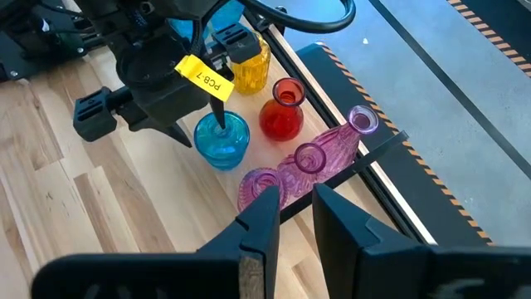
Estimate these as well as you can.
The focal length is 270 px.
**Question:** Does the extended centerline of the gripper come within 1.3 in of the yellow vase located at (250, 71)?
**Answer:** no

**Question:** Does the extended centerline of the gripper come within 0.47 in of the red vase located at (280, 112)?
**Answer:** no

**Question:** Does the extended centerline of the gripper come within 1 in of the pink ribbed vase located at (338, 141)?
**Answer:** no

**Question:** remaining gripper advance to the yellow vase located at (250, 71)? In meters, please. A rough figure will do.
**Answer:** 0.31 m

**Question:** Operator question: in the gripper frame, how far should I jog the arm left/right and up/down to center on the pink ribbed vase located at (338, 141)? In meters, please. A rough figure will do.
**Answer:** 0.07 m to the right and 0.05 m down

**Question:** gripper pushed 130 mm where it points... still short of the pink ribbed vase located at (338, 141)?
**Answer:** yes

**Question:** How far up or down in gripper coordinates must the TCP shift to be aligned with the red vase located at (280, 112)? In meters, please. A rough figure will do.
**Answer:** 0.03 m down

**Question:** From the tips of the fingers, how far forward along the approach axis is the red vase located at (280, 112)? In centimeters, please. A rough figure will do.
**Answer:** 27 cm

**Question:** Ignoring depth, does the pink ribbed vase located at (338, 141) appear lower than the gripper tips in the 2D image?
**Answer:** no

